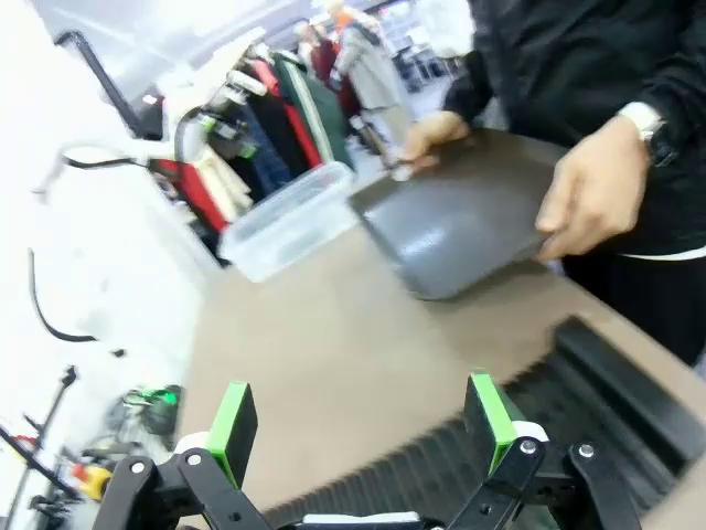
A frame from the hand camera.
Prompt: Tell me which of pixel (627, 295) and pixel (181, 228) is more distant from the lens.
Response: pixel (181, 228)

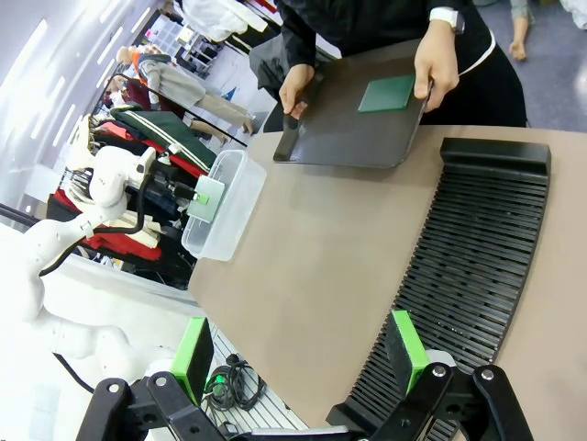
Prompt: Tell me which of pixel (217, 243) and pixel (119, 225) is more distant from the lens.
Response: pixel (119, 225)

